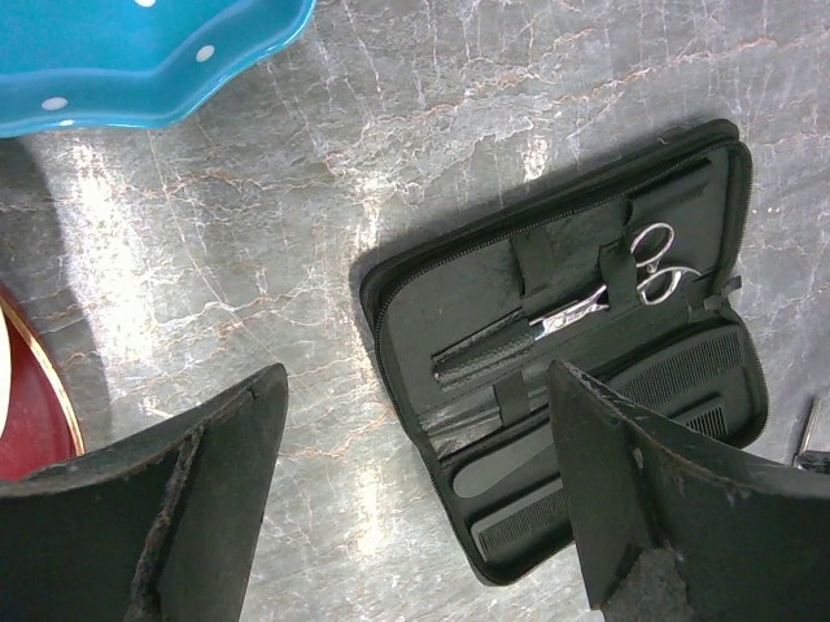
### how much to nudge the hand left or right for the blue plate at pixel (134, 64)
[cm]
left 9.3 cm

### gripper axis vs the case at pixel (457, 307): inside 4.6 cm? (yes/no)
no

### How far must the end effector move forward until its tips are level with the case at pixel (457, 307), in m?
0.078 m

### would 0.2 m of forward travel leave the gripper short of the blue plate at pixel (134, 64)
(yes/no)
no

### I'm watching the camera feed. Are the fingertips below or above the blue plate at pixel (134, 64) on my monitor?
below

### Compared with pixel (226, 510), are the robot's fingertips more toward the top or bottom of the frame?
top

